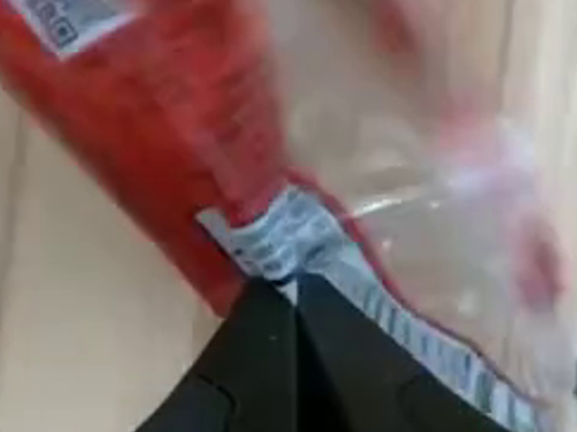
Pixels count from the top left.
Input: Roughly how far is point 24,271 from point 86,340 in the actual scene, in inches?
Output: 0.8 inches
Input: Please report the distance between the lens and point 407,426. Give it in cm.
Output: 6.7 centimetres
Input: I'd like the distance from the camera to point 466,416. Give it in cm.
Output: 7.0 centimetres
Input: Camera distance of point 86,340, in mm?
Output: 165 millimetres
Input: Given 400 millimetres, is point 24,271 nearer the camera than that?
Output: yes
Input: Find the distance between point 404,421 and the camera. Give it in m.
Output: 0.068 metres
